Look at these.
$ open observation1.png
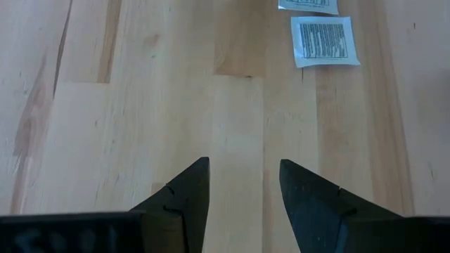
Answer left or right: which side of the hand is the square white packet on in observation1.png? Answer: Right
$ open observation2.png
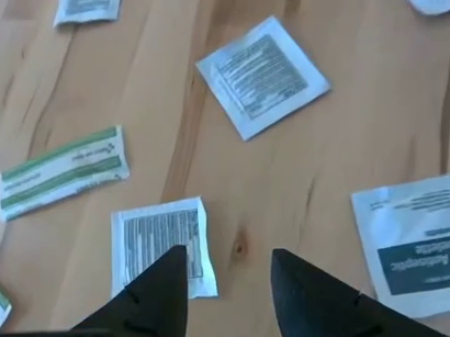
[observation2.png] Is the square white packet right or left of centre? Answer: Right
